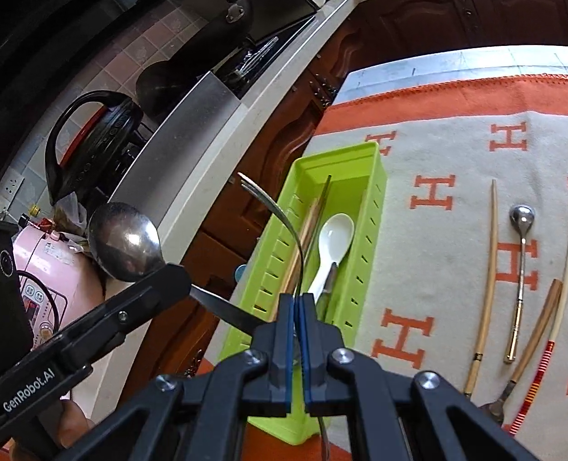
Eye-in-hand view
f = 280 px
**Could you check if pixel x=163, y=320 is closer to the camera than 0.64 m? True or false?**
True.

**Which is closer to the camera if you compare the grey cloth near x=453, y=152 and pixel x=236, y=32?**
The grey cloth near x=453, y=152.

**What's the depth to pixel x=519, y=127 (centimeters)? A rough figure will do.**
21 cm.

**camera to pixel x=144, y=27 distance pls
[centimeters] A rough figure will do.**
70 cm.

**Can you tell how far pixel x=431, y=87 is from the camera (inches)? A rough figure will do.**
13 in.

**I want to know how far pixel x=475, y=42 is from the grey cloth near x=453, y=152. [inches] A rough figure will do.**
26 in.

